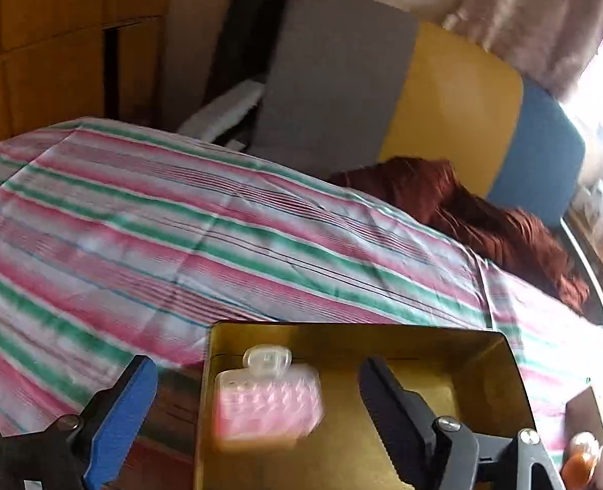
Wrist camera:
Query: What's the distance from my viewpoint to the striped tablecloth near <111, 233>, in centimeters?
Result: Its depth is about 28.7 centimeters.
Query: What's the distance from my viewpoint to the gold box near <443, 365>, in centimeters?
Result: Its depth is about 27.3 centimeters.
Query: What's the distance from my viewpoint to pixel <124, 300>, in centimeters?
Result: Its depth is about 23.9 centimeters.
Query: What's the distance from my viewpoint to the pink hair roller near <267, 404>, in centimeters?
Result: Its depth is about 17.9 centimeters.
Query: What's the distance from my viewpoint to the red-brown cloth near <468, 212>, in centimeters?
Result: Its depth is about 55.7 centimeters.
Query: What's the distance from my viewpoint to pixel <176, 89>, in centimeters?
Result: Its depth is about 111.5 centimeters.
